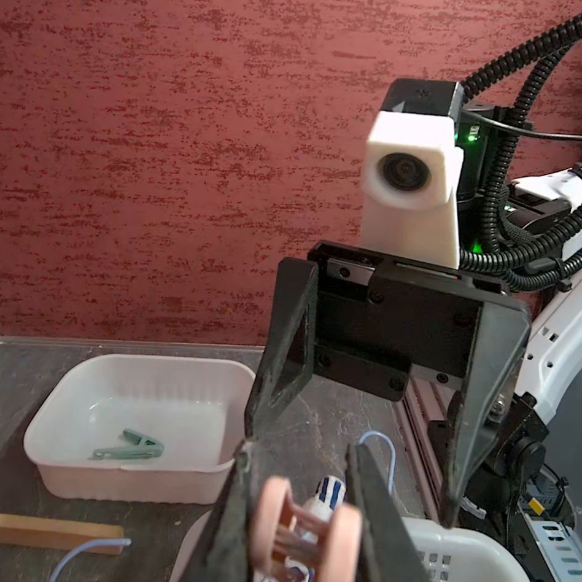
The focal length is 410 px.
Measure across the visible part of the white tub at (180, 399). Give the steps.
True size ~ 16.9 cm
Edges: (135, 500), (141, 355)
Size in the image = sqrt((141 - 135)**2 + (500 - 355)**2) = 145 px
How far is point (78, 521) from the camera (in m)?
0.410
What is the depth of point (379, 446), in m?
0.546
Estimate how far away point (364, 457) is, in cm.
8.8
